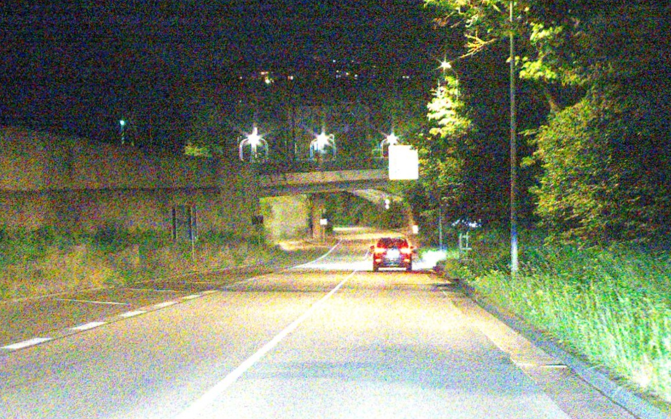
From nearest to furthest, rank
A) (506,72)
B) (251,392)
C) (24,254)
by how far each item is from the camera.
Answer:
(251,392), (24,254), (506,72)

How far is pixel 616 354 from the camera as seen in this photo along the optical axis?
2228 cm

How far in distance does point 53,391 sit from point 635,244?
597 inches

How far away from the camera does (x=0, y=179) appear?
61451 mm

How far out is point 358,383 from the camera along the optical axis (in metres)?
22.0

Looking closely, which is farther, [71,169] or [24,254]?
[71,169]

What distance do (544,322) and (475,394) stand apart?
12.9 m

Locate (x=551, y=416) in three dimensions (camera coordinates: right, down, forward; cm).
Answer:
(188, 179, 1813)

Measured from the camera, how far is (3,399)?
1939 centimetres

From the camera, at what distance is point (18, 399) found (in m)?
19.4

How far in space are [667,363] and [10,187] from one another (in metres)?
45.5

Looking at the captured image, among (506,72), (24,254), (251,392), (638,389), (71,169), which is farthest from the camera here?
(71,169)

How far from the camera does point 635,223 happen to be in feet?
114

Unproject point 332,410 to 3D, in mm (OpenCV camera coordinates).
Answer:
(-23, 1765, 18461)

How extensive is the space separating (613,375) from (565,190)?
23.9 meters

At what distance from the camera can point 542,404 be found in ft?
63.7

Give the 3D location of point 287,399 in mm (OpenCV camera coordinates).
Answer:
(-452, 1785, 19791)

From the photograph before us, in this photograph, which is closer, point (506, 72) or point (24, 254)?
point (24, 254)

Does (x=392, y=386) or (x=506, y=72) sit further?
(x=506, y=72)

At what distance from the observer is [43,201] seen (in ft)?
222

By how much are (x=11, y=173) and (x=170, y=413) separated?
45814mm

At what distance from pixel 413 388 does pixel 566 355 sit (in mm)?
6285

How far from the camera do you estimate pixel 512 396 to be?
2031 cm
